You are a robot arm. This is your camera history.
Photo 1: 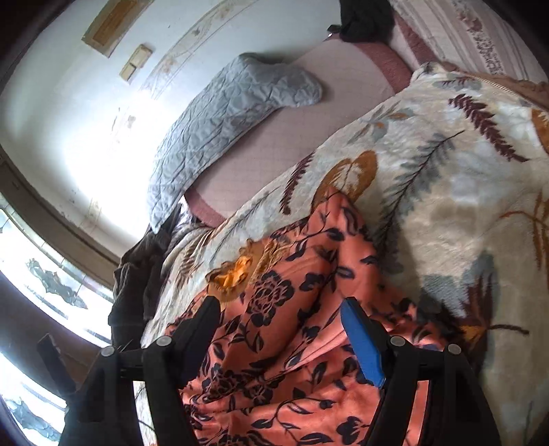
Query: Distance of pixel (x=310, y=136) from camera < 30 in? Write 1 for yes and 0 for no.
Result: 1
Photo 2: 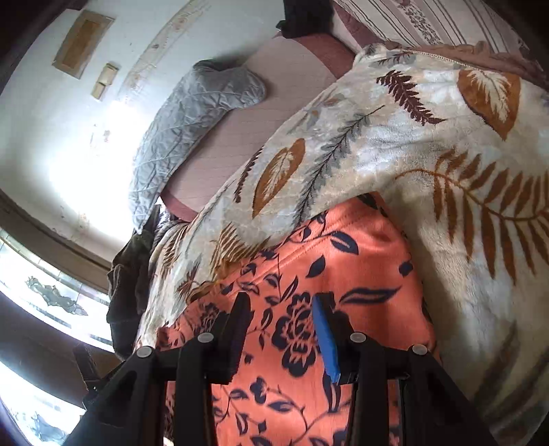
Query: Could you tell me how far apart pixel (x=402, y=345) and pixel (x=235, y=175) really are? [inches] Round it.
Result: 22 in
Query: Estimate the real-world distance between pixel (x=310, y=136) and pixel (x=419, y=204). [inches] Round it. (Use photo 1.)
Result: 14 in
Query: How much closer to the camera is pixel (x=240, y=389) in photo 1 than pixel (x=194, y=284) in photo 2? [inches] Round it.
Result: 9 in
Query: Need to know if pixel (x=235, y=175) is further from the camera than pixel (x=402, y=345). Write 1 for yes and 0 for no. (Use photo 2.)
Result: 1
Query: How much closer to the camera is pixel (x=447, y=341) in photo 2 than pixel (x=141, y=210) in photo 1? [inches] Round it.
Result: 35 in
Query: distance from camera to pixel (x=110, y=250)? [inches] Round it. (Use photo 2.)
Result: 46 in
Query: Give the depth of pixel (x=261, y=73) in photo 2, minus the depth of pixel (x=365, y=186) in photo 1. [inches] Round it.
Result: 6 in
